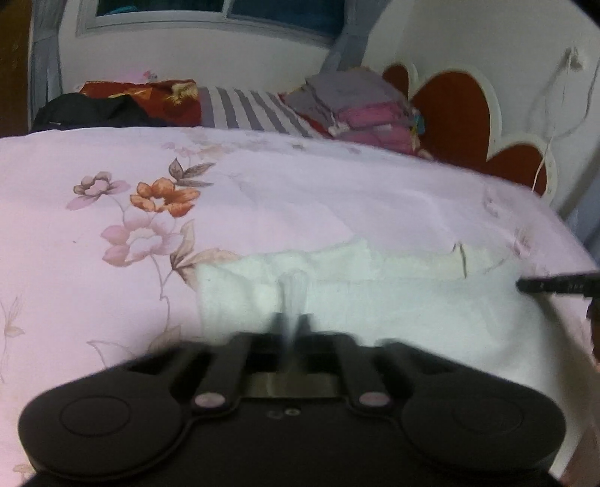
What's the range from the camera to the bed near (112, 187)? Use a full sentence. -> The distance from the camera to the bed near (112, 187) is 196 mm.
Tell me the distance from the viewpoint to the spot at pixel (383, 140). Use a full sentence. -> The spot at pixel (383, 140) appears at a camera distance of 1192 mm.
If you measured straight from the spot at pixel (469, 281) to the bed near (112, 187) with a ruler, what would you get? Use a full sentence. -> The segment joining the spot at pixel (469, 281) and the bed near (112, 187) has a length of 351 mm.
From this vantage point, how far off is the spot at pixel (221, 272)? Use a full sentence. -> The scene depth at the spot at pixel (221, 272) is 175 mm.
